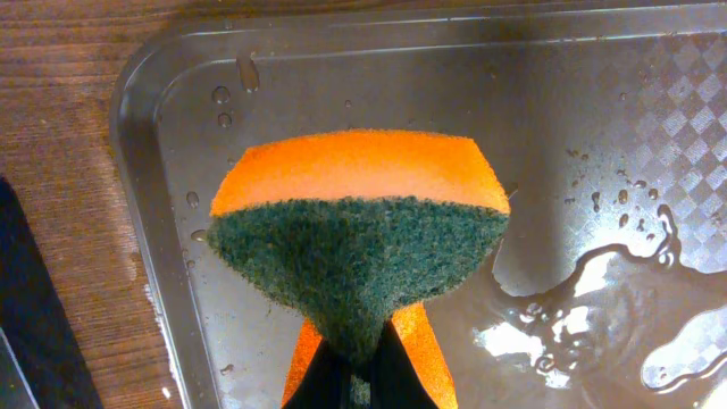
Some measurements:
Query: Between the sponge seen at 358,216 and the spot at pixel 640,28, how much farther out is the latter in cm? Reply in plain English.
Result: From the camera, the spot at pixel 640,28 is more distant than the sponge seen at 358,216 by 12.5 centimeters.
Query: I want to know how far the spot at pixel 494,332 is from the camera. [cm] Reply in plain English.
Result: In camera coordinates, the spot at pixel 494,332 has a depth of 23.9 centimeters.
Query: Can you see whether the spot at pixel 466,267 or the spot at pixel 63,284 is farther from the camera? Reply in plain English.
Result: From the camera's viewpoint, the farther of the spot at pixel 466,267 and the spot at pixel 63,284 is the spot at pixel 63,284.
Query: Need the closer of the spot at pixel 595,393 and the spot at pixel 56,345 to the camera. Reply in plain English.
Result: From the camera's viewpoint, the closer of the spot at pixel 595,393 and the spot at pixel 56,345 is the spot at pixel 56,345.
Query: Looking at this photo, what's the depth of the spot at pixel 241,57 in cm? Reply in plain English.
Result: Measured from the camera, the spot at pixel 241,57 is 17.4 centimeters away.
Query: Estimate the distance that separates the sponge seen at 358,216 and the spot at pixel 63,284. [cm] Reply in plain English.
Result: The distance of the sponge seen at 358,216 from the spot at pixel 63,284 is about 21.2 centimeters.
